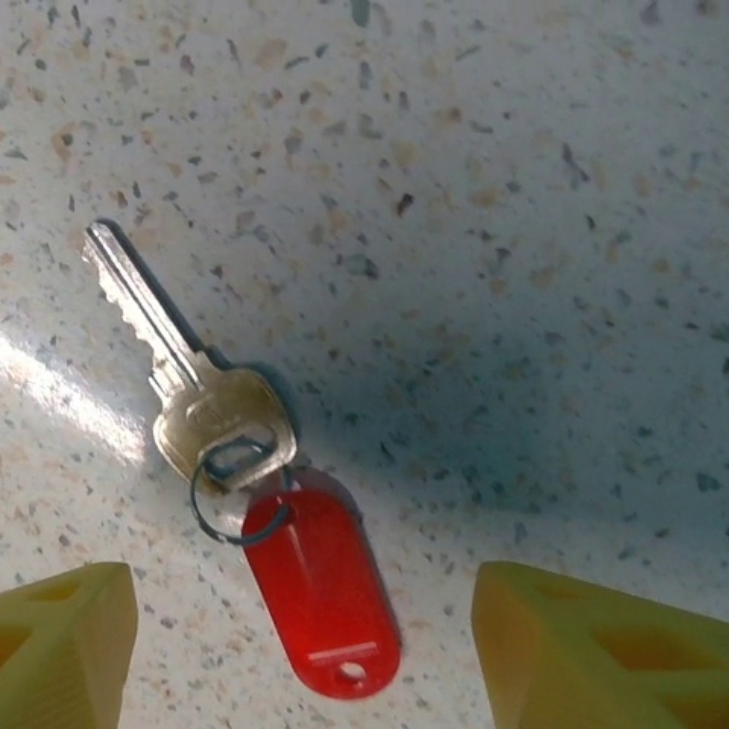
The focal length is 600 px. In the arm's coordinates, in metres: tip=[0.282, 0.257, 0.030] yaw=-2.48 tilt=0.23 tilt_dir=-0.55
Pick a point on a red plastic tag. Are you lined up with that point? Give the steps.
Red plastic tag: pixel (316, 576)
Where the gripper would land: (310, 532)
Error right in the picture: about 0.002 m
Error up in the picture: about -0.009 m
Picture right, in the arm's axes = (cos(yaw), sin(yaw)) = (cos(-2.48), sin(-2.48)) = (-0.789, -0.614)
Picture up, in the arm's axes = (-sin(yaw), cos(yaw)) = (0.614, -0.789)
Move = error right * picture right + error up * picture up = 0.002 * (-0.789, -0.614) + (-0.009) * (0.614, -0.789) = (-0.007, 0.006) m
Target = tip + move = (0.282, 0.257) + (-0.007, 0.006) = (0.275, 0.263) m
Distance to move = sqrt((-0.007)^2 + 0.006^2) = 0.009 m
Lined up (within 0.02 m)? 0.009 < 0.02, so yes
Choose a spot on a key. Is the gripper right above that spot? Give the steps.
Key: pixel (216, 406)
Where the gripper would land: (310, 532)
Error right in the picture: about -0.017 m
Error up in the picture: about 0.024 m
Picture right, in the arm's axes = (cos(yaw), sin(yaw)) = (cos(-2.48), sin(-2.48)) = (-0.789, -0.614)
Picture up, in the arm's axes = (-sin(yaw), cos(yaw)) = (0.614, -0.789)
Move = error right * picture right + error up * picture up = -0.017 * (-0.789, -0.614) + 0.024 * (0.614, -0.789) = (0.028, -0.008) m
Target = tip + move = (0.282, 0.257) + (0.028, -0.008) = (0.310, 0.249) m
Distance to move = sqrt(0.028^2 + (-0.008)^2) = 0.029 m
Lined up (within 0.02 m)? 0.029 >= 0.02, so no
